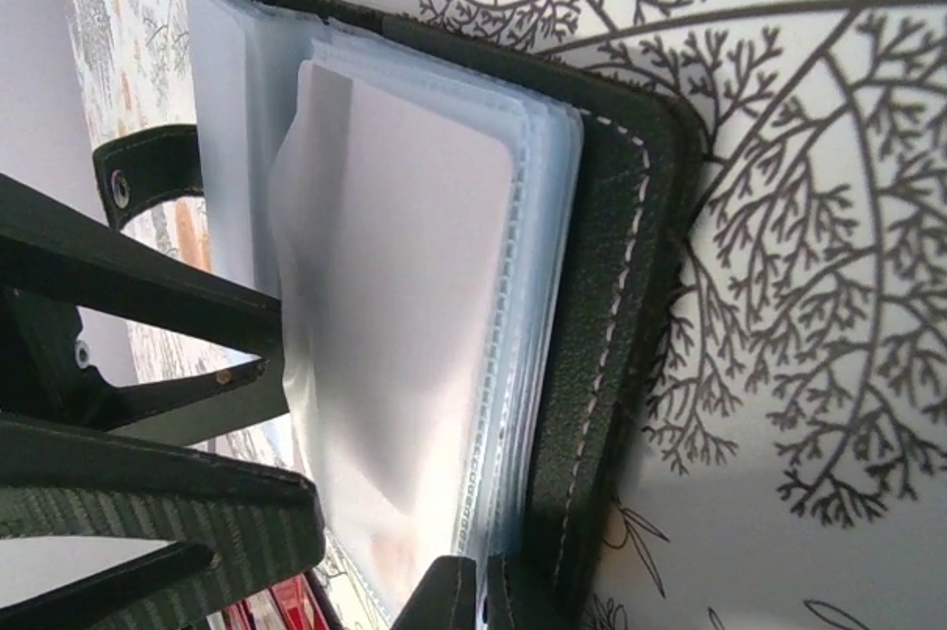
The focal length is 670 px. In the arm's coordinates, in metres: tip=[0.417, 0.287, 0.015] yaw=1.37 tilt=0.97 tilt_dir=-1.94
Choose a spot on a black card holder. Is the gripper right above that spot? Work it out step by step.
Black card holder: at (634, 205)
Where the gripper would land: (527, 575)
Error right in the picture ≈ 0.022 m
Error up in the picture ≈ 0.056 m
Picture right, in the arm's axes = (cos(yaw), sin(yaw)) = (cos(1.37), sin(1.37)) = (0.199, 0.980)
Picture up, in the arm's axes = (-sin(yaw), cos(yaw)) = (-0.980, 0.199)
Move = error right * picture right + error up * picture up = 0.022 * (0.199, 0.980) + 0.056 * (-0.980, 0.199) = (-0.051, 0.033) m
Goal = tip + move = (0.417, 0.287) + (-0.051, 0.033) = (0.366, 0.320) m
Length of the move = sqrt((-0.051)^2 + 0.033^2) = 0.061 m
Lined up (within 0.02 m)? 0.061 >= 0.02, so no
